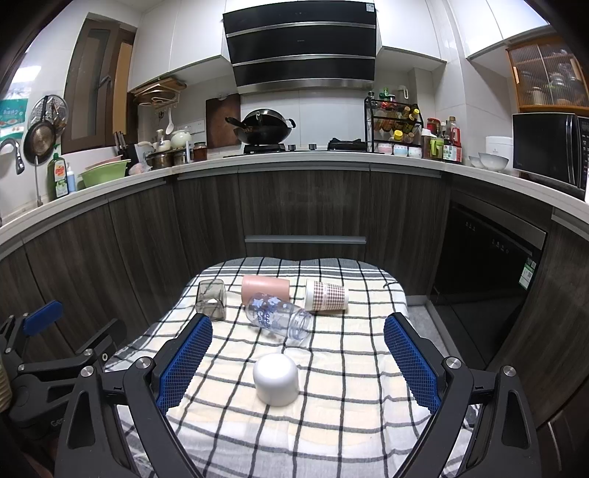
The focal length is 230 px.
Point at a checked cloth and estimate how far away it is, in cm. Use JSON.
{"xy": [331, 415], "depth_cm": 26.7}
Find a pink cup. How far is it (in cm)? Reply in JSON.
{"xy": [265, 289], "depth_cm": 49.7}
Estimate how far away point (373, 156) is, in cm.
87.4
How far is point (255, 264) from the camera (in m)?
0.727
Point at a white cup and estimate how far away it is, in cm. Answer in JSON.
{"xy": [276, 378], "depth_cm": 27.0}
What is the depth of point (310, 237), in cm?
108.9
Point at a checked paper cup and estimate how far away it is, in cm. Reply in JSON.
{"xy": [327, 295], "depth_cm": 47.7}
